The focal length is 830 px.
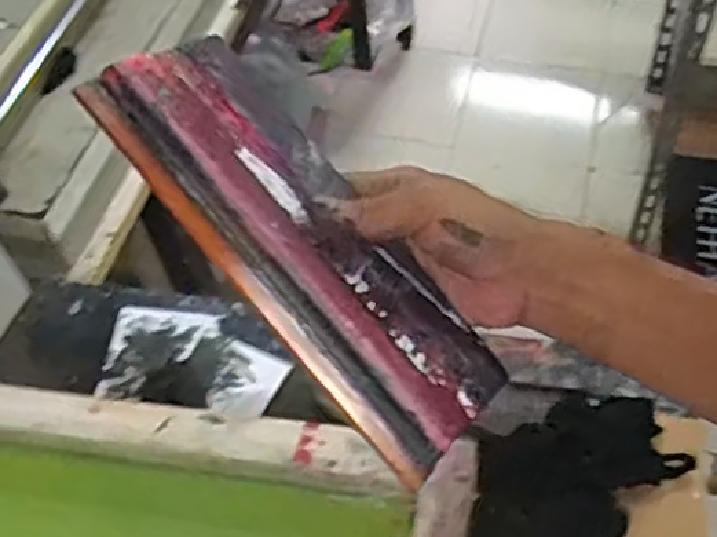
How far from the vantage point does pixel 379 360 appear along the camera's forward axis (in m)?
0.390

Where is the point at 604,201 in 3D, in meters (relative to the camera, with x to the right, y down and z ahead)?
(0.536, -0.145, 1.793)

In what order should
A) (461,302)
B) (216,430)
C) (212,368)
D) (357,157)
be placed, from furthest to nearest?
(357,157) → (212,368) → (216,430) → (461,302)

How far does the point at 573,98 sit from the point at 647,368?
5.807ft

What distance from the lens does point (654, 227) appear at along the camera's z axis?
1.523 meters

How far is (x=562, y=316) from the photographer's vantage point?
1.353 ft

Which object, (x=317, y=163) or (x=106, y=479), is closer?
(x=317, y=163)

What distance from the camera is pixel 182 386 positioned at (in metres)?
0.634

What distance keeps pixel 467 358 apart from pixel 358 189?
10.7 cm

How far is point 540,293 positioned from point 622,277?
0.040m

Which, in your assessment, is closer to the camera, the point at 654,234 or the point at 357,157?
the point at 654,234

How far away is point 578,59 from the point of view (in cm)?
215.1

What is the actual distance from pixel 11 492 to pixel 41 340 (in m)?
0.138

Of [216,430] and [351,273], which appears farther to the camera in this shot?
[216,430]

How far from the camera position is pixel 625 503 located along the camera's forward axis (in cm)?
56.8

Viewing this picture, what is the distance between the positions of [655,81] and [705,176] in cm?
32.1

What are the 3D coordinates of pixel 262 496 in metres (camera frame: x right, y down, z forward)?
(-0.064, 0.153, 0.558)

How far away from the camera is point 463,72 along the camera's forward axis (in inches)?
77.98

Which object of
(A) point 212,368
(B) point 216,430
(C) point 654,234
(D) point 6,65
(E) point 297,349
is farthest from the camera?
(C) point 654,234

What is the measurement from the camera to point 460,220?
0.394m

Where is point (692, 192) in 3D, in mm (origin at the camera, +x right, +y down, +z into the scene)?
(664, -152, 1633)

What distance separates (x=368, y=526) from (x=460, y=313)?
0.187 meters

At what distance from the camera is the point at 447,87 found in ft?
6.360
